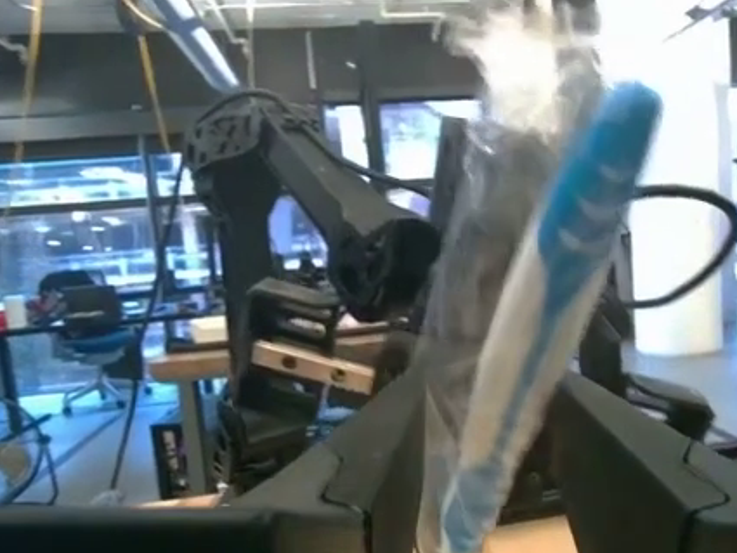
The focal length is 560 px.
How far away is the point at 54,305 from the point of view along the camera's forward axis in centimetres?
382.2

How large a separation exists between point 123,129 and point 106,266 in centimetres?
101.0

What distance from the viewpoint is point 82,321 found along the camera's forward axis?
3808 mm

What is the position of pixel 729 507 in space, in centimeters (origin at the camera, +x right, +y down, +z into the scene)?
(3.7, 2.4, 5.3)

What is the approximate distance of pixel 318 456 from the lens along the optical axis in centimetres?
7.0

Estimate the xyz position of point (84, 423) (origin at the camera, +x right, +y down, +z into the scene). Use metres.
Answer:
(-1.824, 0.962, 3.866)

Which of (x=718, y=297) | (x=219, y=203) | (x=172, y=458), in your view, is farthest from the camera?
(x=718, y=297)

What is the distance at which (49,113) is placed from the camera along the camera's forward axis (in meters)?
4.390

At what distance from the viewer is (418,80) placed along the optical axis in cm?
436.2

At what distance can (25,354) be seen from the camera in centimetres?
399.6

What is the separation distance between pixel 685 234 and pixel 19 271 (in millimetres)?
4847

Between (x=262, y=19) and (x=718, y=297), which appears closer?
(x=718, y=297)

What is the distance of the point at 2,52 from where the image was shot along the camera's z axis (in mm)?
4399

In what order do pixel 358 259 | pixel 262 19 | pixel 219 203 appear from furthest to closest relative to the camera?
pixel 262 19 → pixel 219 203 → pixel 358 259

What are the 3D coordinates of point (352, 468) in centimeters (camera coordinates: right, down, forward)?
(-0.2, 2.3, 6.6)

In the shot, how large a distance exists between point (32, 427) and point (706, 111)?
4896 millimetres

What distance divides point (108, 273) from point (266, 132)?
4243mm

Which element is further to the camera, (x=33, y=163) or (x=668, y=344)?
(x=33, y=163)

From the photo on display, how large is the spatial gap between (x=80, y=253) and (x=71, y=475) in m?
1.842

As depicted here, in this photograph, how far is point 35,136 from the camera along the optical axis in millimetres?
4390

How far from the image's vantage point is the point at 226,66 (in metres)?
3.817

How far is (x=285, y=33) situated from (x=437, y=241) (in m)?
4.591

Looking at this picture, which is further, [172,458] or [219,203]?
[172,458]
